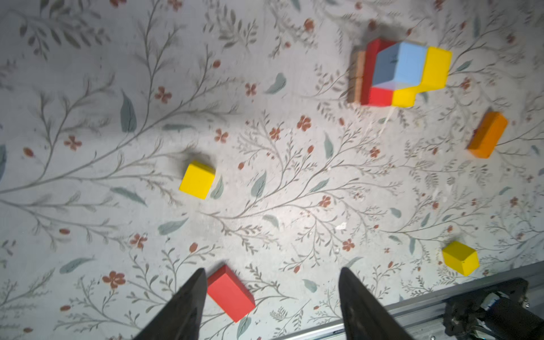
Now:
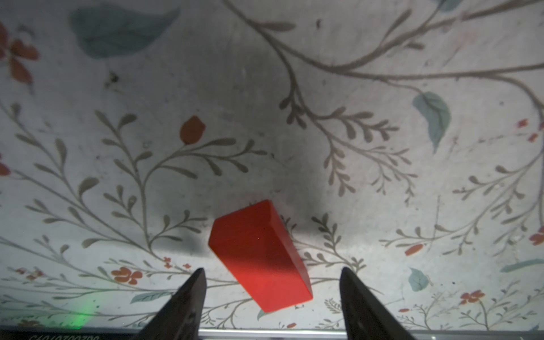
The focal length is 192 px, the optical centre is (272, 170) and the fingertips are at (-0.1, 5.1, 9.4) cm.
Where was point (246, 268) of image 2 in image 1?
[222, 298]
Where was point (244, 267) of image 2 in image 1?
[220, 297]
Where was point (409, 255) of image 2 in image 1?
[296, 272]
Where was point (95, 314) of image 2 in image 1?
out of view
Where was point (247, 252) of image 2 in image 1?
[220, 288]
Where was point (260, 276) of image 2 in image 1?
[228, 300]
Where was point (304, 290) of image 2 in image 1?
[251, 304]
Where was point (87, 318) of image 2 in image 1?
out of view
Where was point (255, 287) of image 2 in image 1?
[227, 307]
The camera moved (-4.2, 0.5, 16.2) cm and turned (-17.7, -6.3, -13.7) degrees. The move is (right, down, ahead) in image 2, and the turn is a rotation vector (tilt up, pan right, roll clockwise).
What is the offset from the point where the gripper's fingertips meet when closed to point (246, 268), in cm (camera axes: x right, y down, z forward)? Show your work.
Match in image 1: (222, 298)
Lens distortion: small, but non-square pixels can throw off triangulation
Depth ≈ 8.9 cm
Right of the camera ≈ -1.2 cm
Down from the camera ≈ 4.3 cm
Offset = (right, down, depth) − fingertips = (-1.2, 4.3, 8.9) − (-0.1, 5.1, 9.4) = (-1.1, -0.8, -0.5) cm
Would the fingertips close on that exact spot? yes
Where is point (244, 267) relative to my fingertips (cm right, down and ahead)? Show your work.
Match in image 1: (220, 297)
Lens distortion: small, but non-square pixels can throw off triangulation
Depth ≈ 8.9 cm
Right of the camera ≈ -1.3 cm
Down from the camera ≈ 4.2 cm
Offset = (right, down, depth) − fingertips = (-1.3, 4.2, 8.9) − (-0.1, 5.1, 9.4) = (-1.2, -0.9, -0.5) cm
Would the fingertips close on that exact spot? maybe
